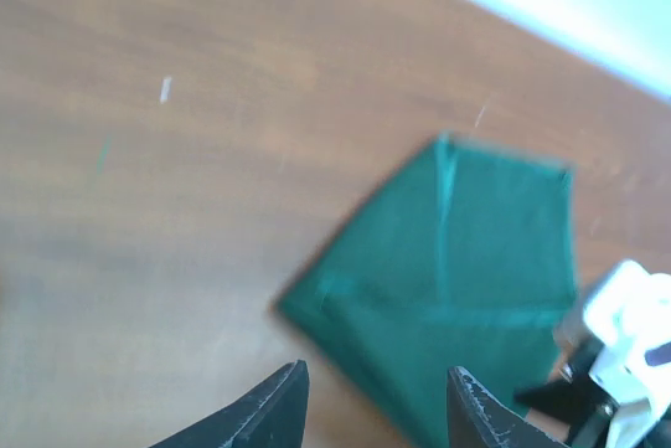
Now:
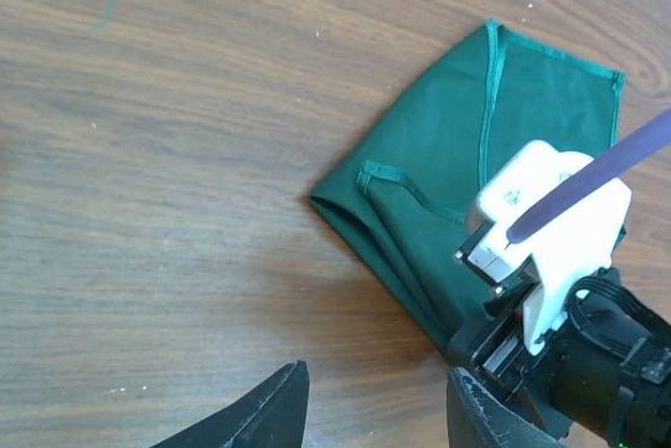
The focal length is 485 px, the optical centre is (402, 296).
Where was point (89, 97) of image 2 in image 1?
[78, 239]
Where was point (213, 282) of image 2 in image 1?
[185, 394]
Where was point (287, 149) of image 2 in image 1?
[253, 268]
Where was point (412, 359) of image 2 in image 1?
out of view
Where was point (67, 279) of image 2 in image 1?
[50, 402]
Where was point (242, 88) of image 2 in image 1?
[213, 218]
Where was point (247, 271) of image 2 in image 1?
[216, 381]
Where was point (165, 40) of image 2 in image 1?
[146, 184]
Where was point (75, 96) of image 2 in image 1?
[65, 240]
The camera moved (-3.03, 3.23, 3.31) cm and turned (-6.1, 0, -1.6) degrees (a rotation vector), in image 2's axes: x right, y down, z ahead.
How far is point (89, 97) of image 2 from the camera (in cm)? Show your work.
Same point in image 1: (78, 239)
Lens distortion: small
Corrected for the turn = (78, 239) rotated by (6.1, 0, 1.6) degrees = (74, 176)
Shift in y = 176 - 97 = 79 px
Pixels from centre = 176 - 296 = -120 px
Depth = (focal length * move down - pixels from centre * move ahead) / shift = (485 * 3.23 - (-120) * 3.31) / 79 = (1566.55 - (-397.2)) / 79 = 1963.75 / 79 = 24.9 cm
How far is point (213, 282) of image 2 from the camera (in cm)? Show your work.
Same point in image 1: (185, 394)
Lens distortion: small
Corrected for the turn = (185, 394) rotated by (6.1, 0, 1.6) degrees = (186, 335)
Shift in y = 335 - 282 = 53 px
Pixels from centre = 335 - 296 = 39 px
Depth = (focal length * move down - pixels from centre * move ahead) / shift = (485 * 3.23 - 39 * 3.31) / 53 = (1566.55 - 129.09) / 53 = 1437.46 / 53 = 27.1 cm
